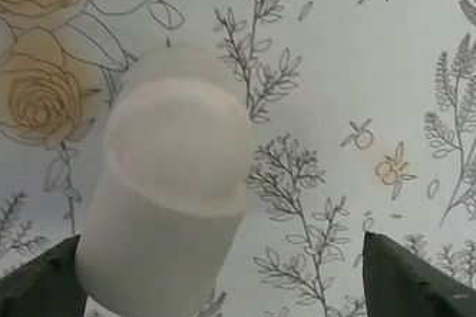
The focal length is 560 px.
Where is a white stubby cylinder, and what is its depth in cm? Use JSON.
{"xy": [167, 195], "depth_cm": 11.7}
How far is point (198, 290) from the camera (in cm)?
13.3
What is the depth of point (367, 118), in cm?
16.8
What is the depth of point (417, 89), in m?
0.165
